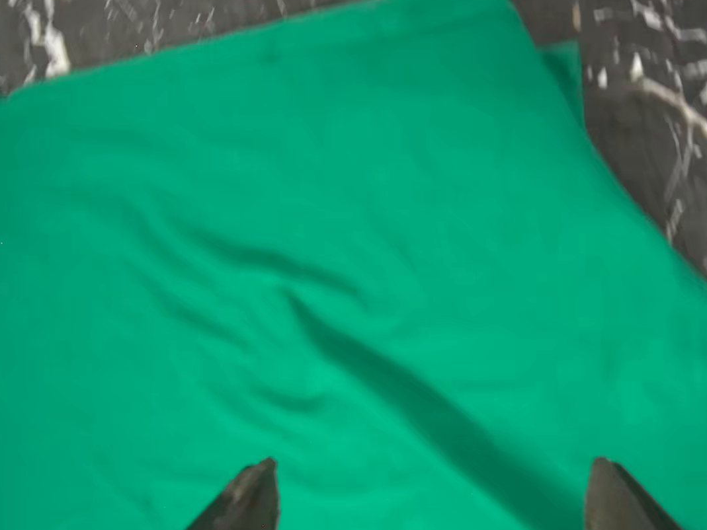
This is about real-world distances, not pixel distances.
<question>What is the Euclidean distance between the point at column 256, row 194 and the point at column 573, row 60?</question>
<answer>15.4 centimeters</answer>
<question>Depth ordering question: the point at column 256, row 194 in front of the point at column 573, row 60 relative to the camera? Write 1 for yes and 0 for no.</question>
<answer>0</answer>
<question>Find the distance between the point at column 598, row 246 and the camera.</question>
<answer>16.3 centimeters</answer>
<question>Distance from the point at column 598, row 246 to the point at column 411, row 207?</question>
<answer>8.0 centimeters</answer>
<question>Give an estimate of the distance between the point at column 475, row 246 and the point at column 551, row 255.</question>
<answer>3.2 centimeters</answer>
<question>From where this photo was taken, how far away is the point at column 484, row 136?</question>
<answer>17.5 centimeters</answer>
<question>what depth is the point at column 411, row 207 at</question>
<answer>19.4 centimeters</answer>
